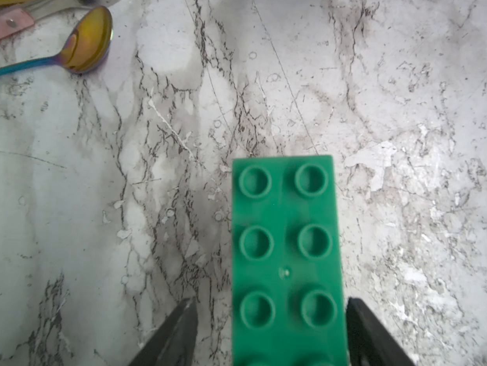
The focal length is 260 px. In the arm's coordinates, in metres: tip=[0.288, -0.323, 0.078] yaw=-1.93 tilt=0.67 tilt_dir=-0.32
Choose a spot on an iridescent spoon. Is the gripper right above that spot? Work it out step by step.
Iridescent spoon: at (88, 41)
Where the gripper would land: (267, 311)
Offset right in the image ~ -0.118 m
Offset up in the image ~ 0.137 m
Image right, in the arm's axes = (cos(yaw), sin(yaw)) = (cos(-1.93), sin(-1.93)) = (-0.352, -0.936)
Image up, in the arm's axes = (-sin(yaw), cos(yaw)) = (0.936, -0.352)
Move = offset right * image right + offset up * image up = -0.118 * (-0.352, -0.936) + 0.137 * (0.936, -0.352) = (0.170, 0.062) m
New position = tip + move = (0.288, -0.323) + (0.170, 0.062) = (0.458, -0.261) m
Length of the move = sqrt(0.170**2 + 0.062**2) = 0.181 m
Lined up (within 0.02 m)? 0.181 >= 0.02, so no
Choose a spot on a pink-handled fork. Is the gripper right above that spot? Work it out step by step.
Pink-handled fork: at (5, 22)
Where the gripper would land: (267, 311)
Offset right in the image ~ -0.184 m
Offset up in the image ~ 0.157 m
Image right, in the arm's axes = (cos(yaw), sin(yaw)) = (cos(-1.93), sin(-1.93)) = (-0.352, -0.936)
Image up, in the arm's axes = (-sin(yaw), cos(yaw)) = (0.936, -0.352)
Move = offset right * image right + offset up * image up = -0.184 * (-0.352, -0.936) + 0.157 * (0.936, -0.352) = (0.212, 0.117) m
New position = tip + move = (0.288, -0.323) + (0.212, 0.117) = (0.500, -0.206) m
Length of the move = sqrt(0.212**2 + 0.117**2) = 0.242 m
Lined up (within 0.02 m)? 0.242 >= 0.02, so no
